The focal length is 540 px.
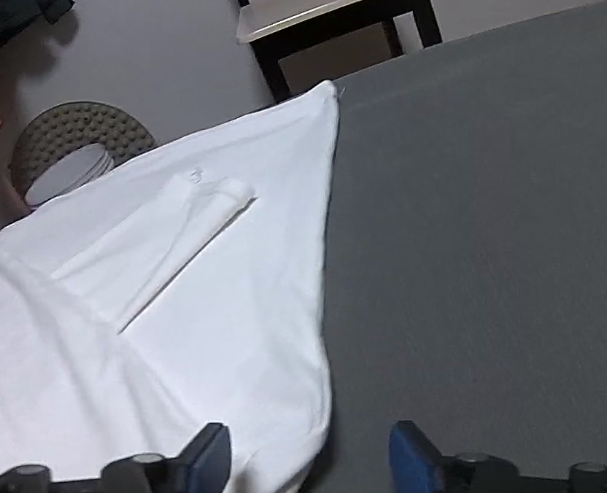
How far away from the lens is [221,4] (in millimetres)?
1456

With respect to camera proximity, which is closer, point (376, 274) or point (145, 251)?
point (376, 274)

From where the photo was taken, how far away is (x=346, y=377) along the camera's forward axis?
20.1cm

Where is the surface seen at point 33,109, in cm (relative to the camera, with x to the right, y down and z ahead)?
(-84.5, -45.2, 153.0)

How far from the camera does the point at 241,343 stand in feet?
0.767

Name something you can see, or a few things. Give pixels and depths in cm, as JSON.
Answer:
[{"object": "grey bed", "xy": [594, 239], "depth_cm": 20.7}]

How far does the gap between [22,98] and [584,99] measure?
1.649 m

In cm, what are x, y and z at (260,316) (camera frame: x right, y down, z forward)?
(-1.9, 3.1, 24.2)

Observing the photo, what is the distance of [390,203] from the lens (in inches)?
10.91

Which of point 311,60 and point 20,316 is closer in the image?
point 20,316

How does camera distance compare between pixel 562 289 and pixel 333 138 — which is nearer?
pixel 562 289

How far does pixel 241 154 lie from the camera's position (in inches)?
15.08

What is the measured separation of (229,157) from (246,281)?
0.145m

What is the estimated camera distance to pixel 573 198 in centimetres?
23.2

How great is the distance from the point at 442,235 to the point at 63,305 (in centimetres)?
23.2

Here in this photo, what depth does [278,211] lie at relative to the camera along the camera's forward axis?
30.8 cm

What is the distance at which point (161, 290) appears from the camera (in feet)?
0.954

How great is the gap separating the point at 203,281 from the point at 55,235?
200mm
